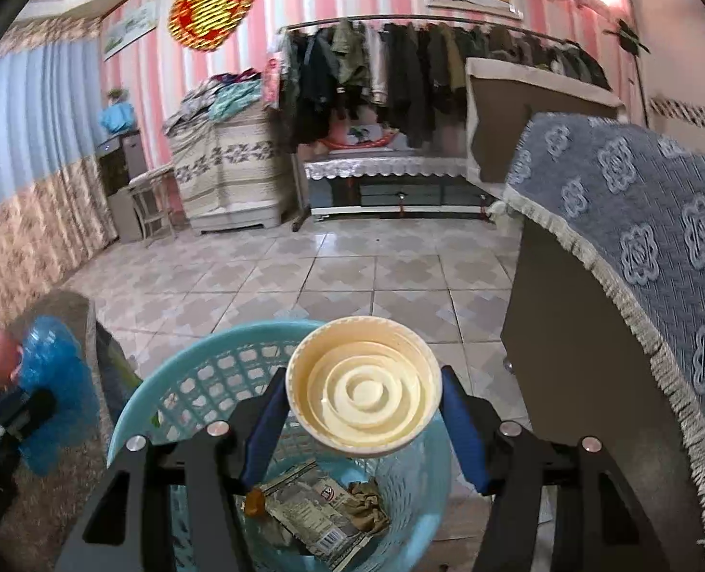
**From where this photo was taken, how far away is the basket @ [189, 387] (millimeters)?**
About 237 millimeters

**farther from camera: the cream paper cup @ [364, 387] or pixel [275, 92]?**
Pixel [275, 92]

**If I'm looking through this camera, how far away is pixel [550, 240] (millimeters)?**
About 477 millimeters

